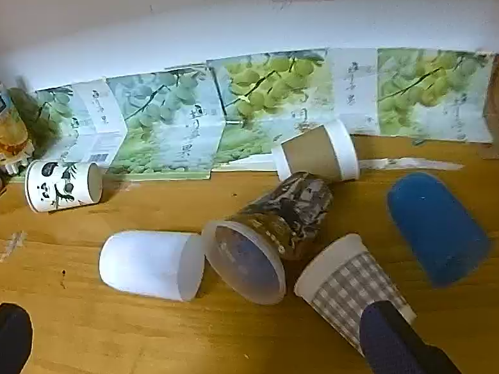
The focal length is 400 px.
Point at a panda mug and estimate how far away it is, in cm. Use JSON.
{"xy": [63, 184], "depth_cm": 47.2}
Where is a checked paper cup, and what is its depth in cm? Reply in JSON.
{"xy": [355, 293], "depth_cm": 27.1}
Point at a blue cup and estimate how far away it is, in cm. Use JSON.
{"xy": [436, 226], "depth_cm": 29.0}
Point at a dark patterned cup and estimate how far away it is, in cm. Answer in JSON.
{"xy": [271, 235], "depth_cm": 31.1}
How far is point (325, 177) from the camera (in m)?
0.394
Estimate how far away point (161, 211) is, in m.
0.467
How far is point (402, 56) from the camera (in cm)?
40.7
